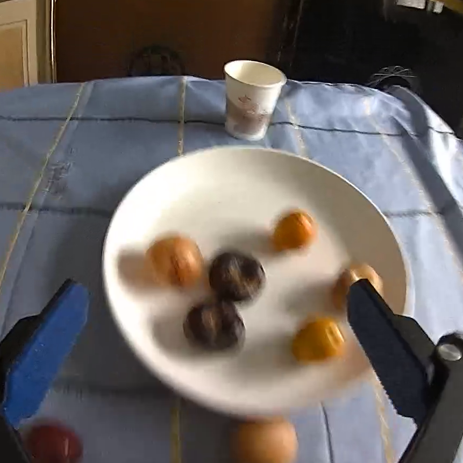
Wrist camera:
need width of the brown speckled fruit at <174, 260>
4.2 centimetres.
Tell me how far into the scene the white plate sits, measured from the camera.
32.7 centimetres.
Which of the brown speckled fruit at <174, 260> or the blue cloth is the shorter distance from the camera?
The brown speckled fruit.
